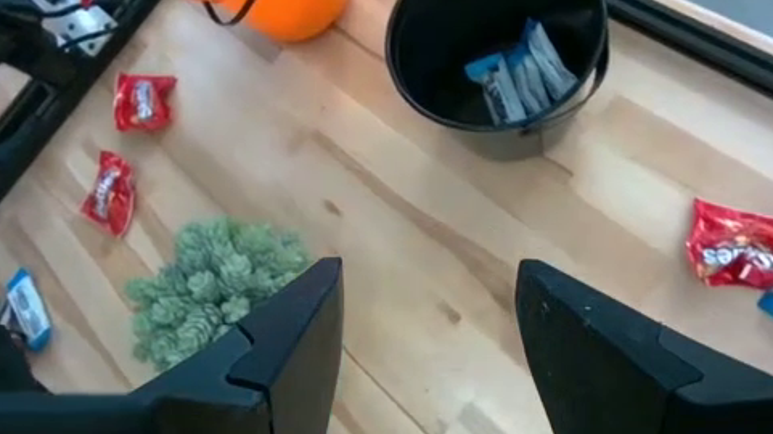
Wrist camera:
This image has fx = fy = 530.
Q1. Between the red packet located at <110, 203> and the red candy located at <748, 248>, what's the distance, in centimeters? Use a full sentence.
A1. The 3D distance between the red packet located at <110, 203> and the red candy located at <748, 248> comes to 57.8cm.

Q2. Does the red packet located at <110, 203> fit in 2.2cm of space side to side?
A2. no

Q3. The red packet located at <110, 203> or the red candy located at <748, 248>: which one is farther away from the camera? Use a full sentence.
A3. Comparing the red packet located at <110, 203> with the red candy located at <748, 248>, the object at greater depth is the red packet.

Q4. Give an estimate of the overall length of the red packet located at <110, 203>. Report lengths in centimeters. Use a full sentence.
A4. Measured end to end, the red packet located at <110, 203> is approximately 7.4cm.

